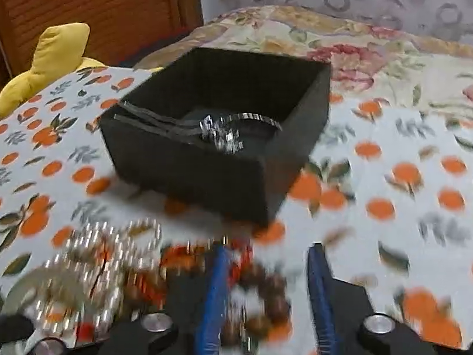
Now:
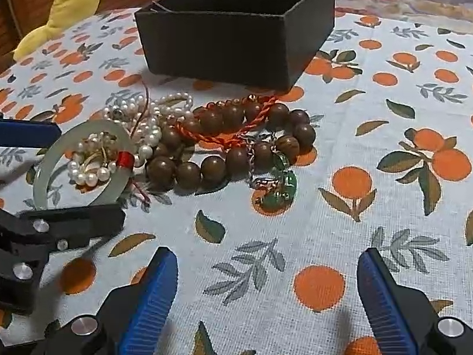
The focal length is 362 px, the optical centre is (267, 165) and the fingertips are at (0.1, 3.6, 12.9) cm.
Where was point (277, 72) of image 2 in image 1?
[256, 211]
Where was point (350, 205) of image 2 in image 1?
out of view
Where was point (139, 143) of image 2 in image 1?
[99, 306]
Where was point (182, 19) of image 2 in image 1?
[150, 138]
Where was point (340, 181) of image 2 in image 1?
out of view
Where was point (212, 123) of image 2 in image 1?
[178, 282]
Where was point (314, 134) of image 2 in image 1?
[290, 308]
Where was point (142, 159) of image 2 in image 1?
[102, 329]
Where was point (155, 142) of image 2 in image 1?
[115, 308]
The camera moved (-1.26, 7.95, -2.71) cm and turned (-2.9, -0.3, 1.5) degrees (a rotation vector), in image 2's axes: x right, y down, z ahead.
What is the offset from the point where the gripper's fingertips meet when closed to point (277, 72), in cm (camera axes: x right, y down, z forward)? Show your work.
In image 1: (256, 211)
Lens distortion: small
With the camera's turn undone = (256, 211) rotated by (2.9, 0.3, -1.5) degrees = (259, 193)
Disparity in y = 193 − 72 = 121 px
Pixels from centre = 193 − 165 = 28 px
Depth = (focal length × move down − pixels from centre × move ahead) / disparity = (362 × 7.95 − 28 × (-2.71)) / 121 = (2877.9 − (-75.88)) / 121 = 2953.78 / 121 = 24.4 cm
Right of the camera ≈ 0.7 cm
Down from the camera ≈ -6.5 cm
Offset = (right, down, depth) − fingertips = (0.7, -6.5, 24.4) − (0.1, 3.6, 12.9) = (0.6, -10.1, 11.5) cm
Would closing now pinch that exact spot? no
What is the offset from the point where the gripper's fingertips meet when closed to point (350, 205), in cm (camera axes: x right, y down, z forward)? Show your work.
In image 1: out of view, so can't triangulate
Depth ≈ 17.1 cm
Right of the camera ≈ 4.1 cm
Down from the camera ≈ 1.9 cm
Offset = (right, down, depth) − fingertips = (4.1, 1.9, 17.1) − (0.1, 3.6, 12.9) = (4.0, -1.7, 4.2) cm
Would closing now pinch that exact spot? no
